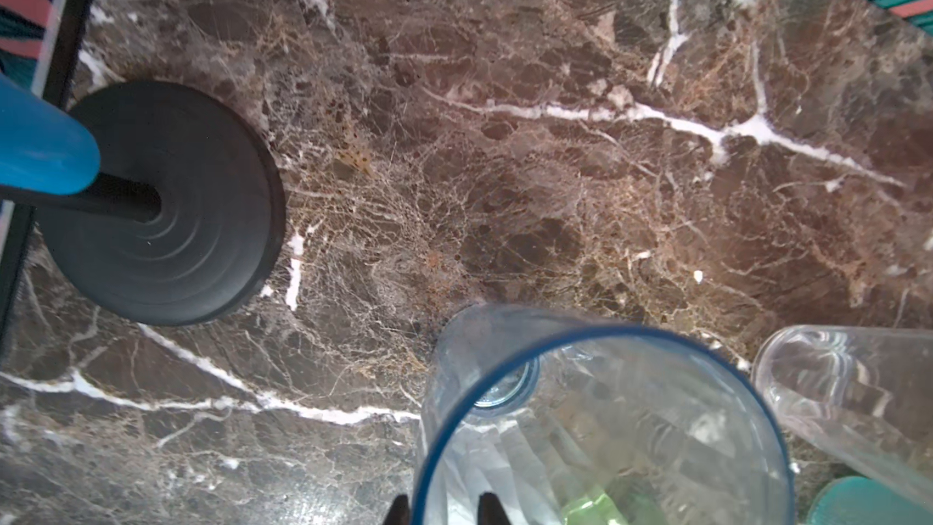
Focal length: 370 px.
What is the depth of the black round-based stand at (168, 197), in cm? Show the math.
Physical size ≈ 11.0 cm
Endpoints: (129, 318), (203, 94)
Size in pixels = √((203 − 129)² + (318 − 94)²) = 236 px
Depth = focal length × physical size ÷ size in pixels = 370 × 11.0 ÷ 236 = 17.2 cm
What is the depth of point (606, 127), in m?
0.21
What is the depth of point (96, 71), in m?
0.19
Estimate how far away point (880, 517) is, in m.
0.21
